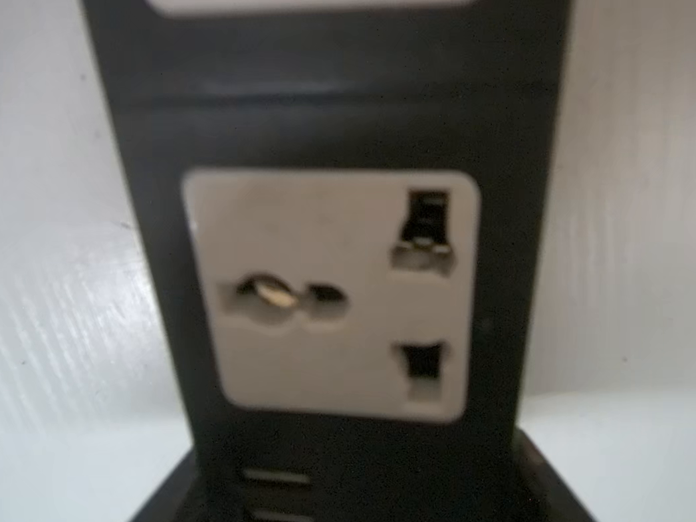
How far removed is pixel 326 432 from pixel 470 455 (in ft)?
0.080

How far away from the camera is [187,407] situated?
0.080 metres

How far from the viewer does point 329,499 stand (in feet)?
0.280

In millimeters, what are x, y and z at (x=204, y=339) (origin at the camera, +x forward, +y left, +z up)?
(73, 23, -11)

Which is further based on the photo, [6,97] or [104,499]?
[104,499]

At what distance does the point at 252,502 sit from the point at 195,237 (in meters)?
0.049

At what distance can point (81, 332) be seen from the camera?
0.102 meters

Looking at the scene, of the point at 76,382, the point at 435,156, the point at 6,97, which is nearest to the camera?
the point at 435,156

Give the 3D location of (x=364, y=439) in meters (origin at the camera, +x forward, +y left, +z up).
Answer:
(0.079, -0.003, -0.027)

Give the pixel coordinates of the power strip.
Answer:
(326,106)

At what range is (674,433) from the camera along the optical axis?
120 millimetres

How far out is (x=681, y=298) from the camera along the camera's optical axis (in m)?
0.105

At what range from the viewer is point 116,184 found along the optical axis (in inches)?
3.48

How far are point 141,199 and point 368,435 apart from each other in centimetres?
5.1

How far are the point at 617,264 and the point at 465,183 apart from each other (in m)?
0.062

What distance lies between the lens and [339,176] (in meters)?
0.061

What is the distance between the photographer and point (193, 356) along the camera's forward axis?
0.245ft

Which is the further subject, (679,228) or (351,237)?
(679,228)
